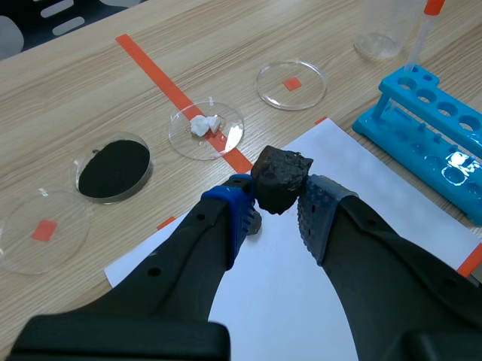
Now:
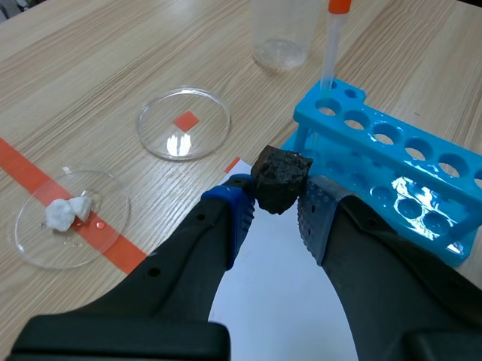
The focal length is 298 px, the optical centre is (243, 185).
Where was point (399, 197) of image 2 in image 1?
[447, 165]
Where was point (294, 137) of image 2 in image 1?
[373, 108]
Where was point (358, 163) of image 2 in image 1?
[420, 136]
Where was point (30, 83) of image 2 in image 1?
[184, 38]
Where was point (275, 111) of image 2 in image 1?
[362, 89]
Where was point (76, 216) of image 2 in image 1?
[210, 128]
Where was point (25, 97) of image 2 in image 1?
[180, 47]
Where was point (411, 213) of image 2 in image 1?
[455, 178]
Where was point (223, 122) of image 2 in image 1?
[320, 90]
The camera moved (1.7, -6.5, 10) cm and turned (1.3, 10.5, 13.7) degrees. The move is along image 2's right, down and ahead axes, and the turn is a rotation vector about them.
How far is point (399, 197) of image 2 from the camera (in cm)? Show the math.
Same point in image 1: (447, 165)
Lens distortion: small
Without the rotation = (447, 165) rotated by (-1.3, -10.5, -13.7) degrees = (367, 136)
Disparity in y = 136 − 197 = -61 px
Pixels from centre = 136 − 185 = -49 px
Depth = (focal length × move down − pixels from centre × move ahead) / disparity = (298 × (-6.5) − (-49) × 10) / (-61) = (-1937 − (-490)) / (-61) = -1447 / (-61) = 23.7 cm
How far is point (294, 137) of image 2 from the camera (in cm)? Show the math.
Same point in image 1: (373, 108)
Lens distortion: small
Without the rotation = (373, 108) rotated by (-1.3, -10.5, -13.7) degrees = (293, 98)
Disparity in y = 98 − 137 = -39 px
Pixels from centre = 98 − 185 = -87 px
Depth = (focal length × move down − pixels from centre × move ahead) / disparity = (298 × (-6.5) − (-87) × 10) / (-39) = (-1937 − (-870)) / (-39) = -1067 / (-39) = 27.4 cm
